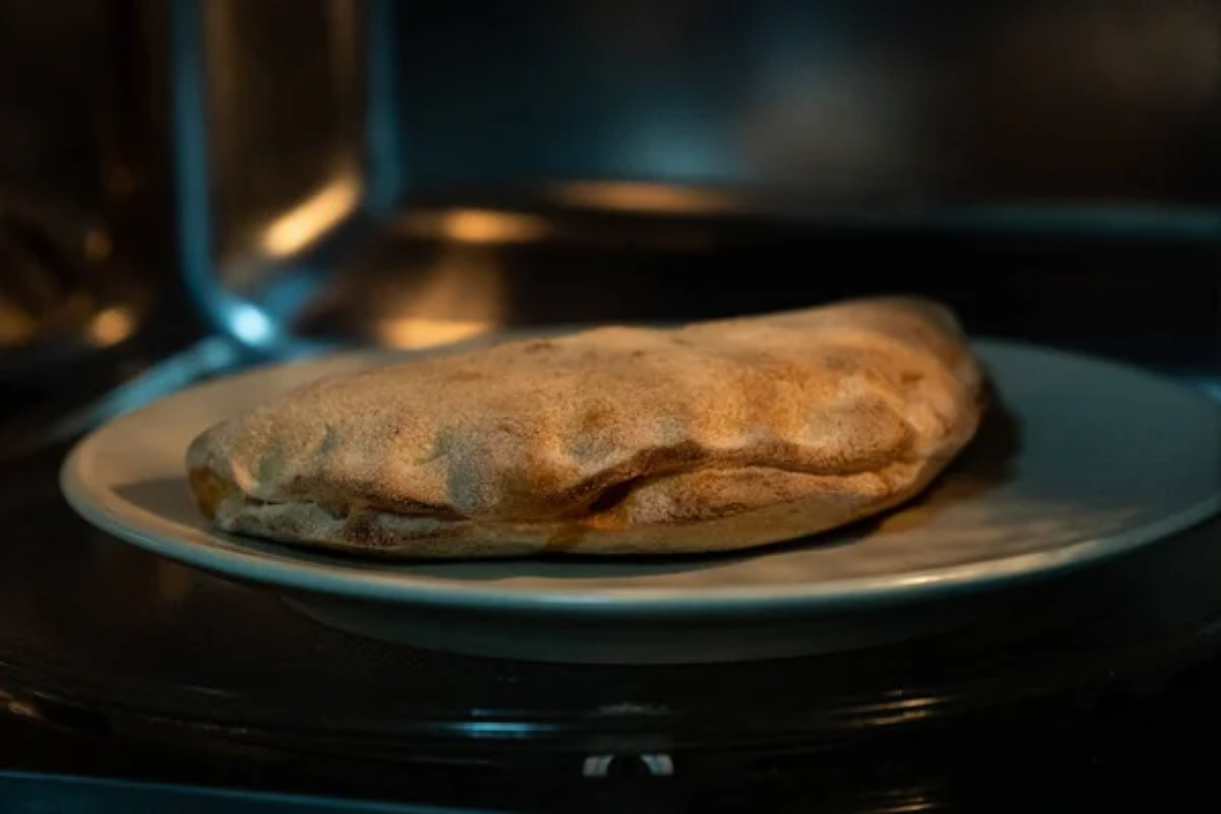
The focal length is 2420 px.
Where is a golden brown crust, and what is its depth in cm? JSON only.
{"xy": [609, 438], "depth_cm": 51.0}
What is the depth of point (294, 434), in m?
0.53
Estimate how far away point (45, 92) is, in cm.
76.2
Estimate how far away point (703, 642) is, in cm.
50.0
